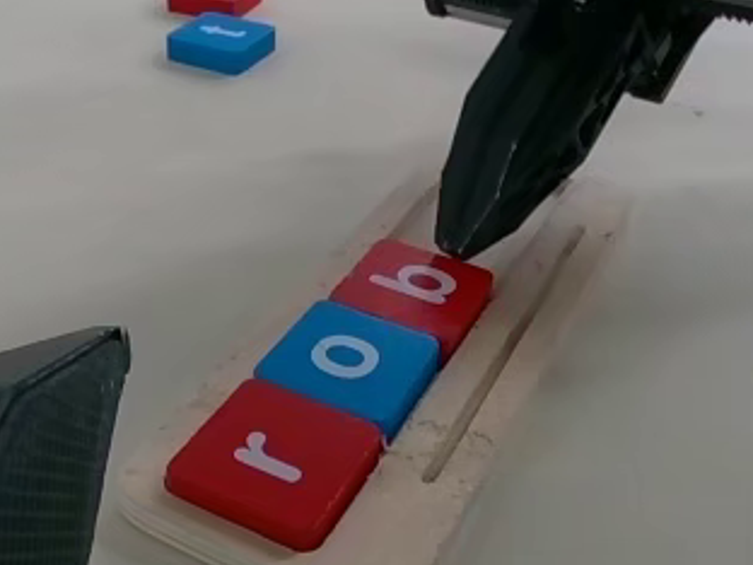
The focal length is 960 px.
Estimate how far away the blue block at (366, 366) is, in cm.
20.1
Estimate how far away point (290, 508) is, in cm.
16.1
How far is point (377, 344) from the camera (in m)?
0.20
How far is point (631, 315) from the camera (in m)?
0.23
